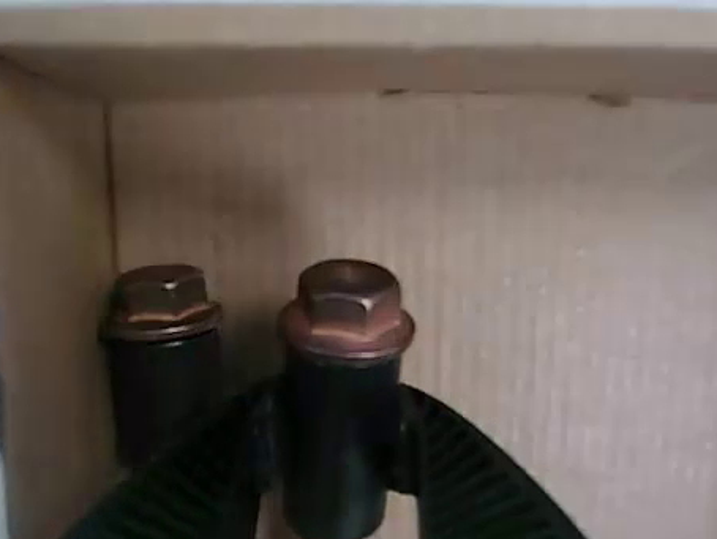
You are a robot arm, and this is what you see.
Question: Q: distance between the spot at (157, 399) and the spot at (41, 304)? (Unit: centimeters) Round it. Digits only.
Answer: 3

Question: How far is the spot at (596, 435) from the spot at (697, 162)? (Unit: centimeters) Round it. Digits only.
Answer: 6

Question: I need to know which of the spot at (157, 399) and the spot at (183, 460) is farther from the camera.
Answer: spot at (157, 399)

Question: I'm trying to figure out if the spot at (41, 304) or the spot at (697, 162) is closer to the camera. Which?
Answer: spot at (41, 304)

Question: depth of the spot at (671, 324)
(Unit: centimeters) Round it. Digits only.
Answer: 15

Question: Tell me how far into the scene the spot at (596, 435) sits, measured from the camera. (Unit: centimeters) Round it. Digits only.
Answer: 16

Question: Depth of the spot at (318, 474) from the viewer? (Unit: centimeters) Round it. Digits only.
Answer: 12

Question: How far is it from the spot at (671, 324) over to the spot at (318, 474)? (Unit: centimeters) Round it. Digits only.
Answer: 8

